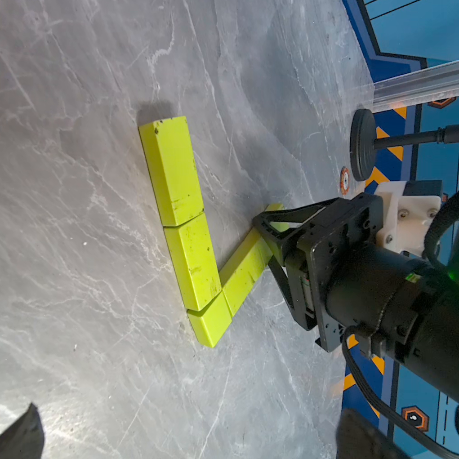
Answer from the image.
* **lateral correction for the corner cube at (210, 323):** right
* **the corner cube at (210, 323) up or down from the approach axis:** down
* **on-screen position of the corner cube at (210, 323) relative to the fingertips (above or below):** above
